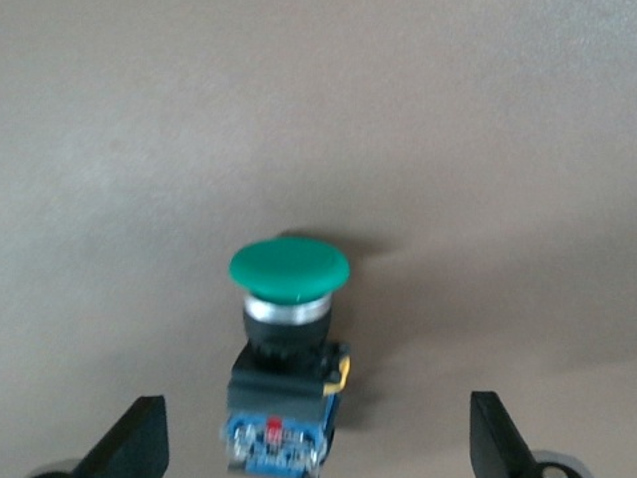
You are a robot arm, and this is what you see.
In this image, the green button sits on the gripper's left.
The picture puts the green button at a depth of 6.4 in.
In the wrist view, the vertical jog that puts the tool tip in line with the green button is 1.7 in up.
